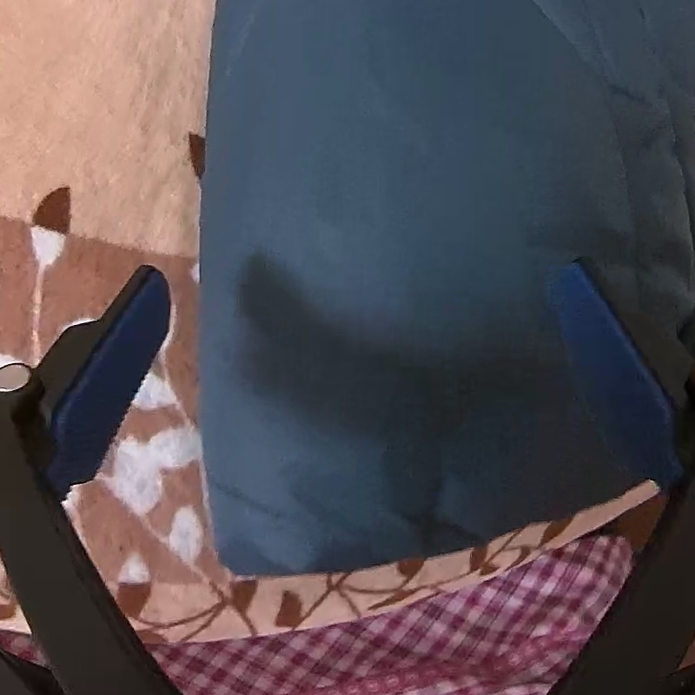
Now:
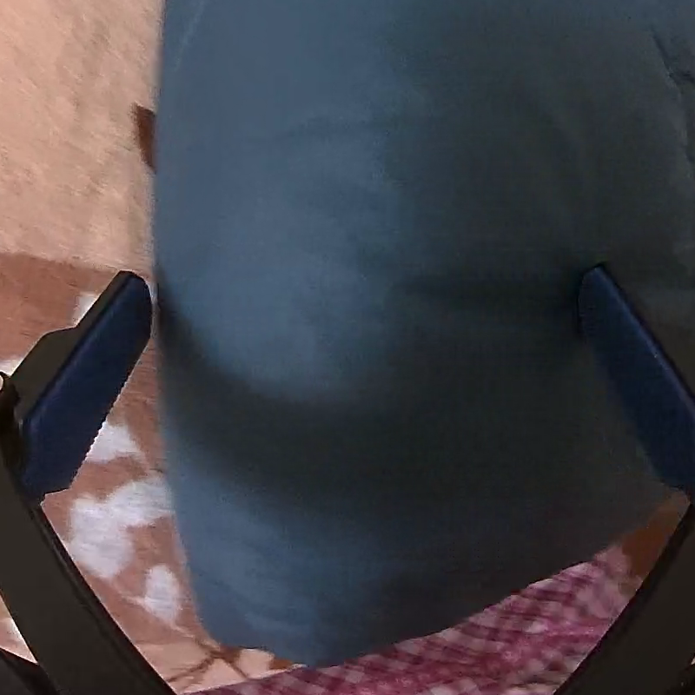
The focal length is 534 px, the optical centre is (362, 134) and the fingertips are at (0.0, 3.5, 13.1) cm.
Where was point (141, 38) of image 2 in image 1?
[193, 79]
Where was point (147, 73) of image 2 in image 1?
[198, 107]
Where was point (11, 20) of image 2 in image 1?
[91, 64]
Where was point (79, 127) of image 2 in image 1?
[146, 146]
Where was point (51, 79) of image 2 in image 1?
[124, 109]
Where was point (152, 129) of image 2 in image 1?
[202, 150]
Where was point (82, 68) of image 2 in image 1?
[148, 101]
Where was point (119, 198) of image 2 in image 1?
[175, 200]
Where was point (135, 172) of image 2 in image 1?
[189, 182]
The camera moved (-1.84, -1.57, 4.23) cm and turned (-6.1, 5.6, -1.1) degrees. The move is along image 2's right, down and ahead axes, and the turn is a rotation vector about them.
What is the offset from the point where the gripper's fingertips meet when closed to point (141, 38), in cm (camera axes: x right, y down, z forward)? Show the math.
In image 1: (193, 79)
Lens distortion: too large to triangulate
Depth by eye ≈ 16.8 cm
Right of the camera ≈ -7.5 cm
Down from the camera ≈ -3.3 cm
Offset = (right, down, depth) − fingertips = (-7.5, -3.3, 16.8) − (0.0, 3.5, 13.1) = (-7.5, -6.8, 3.7) cm
Would closing now pinch that exact spot? no
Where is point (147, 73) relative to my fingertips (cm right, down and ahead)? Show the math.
In image 1: (198, 107)
Lens distortion: large, but it has little effect on this depth
Without the rotation = (198, 107) rotated by (6.1, -5.6, 1.1) degrees = (138, 44)
Parallax in y = 44 − 73 = -29 px
Pixels from centre = 44 − 134 = -90 px
Depth = (focal length × move down − pixels from centre × move ahead) / parallax = (534 × (-1.57) − (-90) × 4.23) / (-29) = (-838.38 − (-380.7)) / (-29) = -457.68 / (-29) = 15.8 cm
Right of the camera ≈ -6.8 cm
Down from the camera ≈ -1.9 cm
Offset = (right, down, depth) − fingertips = (-6.8, -1.9, 15.8) − (0.0, 3.5, 13.1) = (-6.8, -5.4, 2.7) cm
Would closing now pinch that exact spot? no
